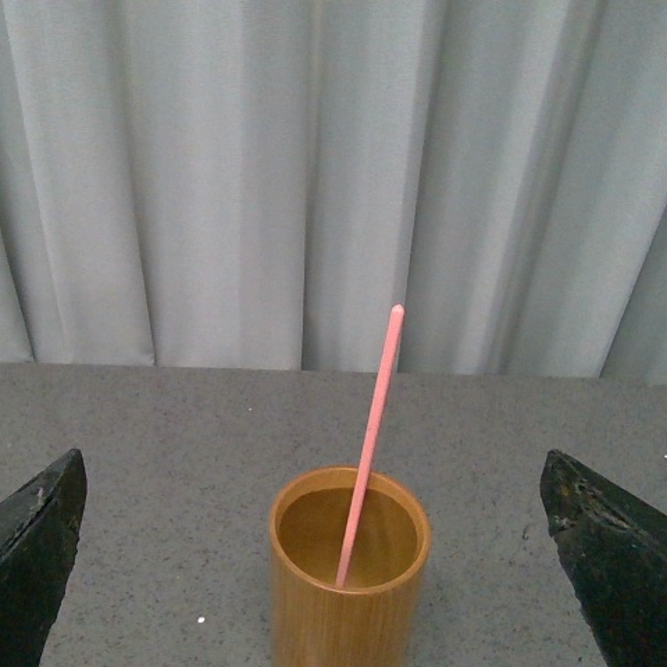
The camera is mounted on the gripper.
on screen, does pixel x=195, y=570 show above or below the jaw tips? below
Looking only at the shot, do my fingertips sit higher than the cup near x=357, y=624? yes
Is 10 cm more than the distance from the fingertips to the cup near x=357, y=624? no
